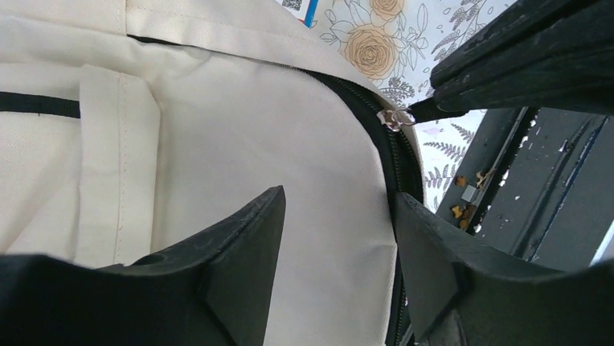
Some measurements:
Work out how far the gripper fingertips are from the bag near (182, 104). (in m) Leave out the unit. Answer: 0.120
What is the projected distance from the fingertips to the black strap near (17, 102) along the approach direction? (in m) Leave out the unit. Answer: 0.064
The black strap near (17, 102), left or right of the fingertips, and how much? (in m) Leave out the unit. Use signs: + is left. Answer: 0.180
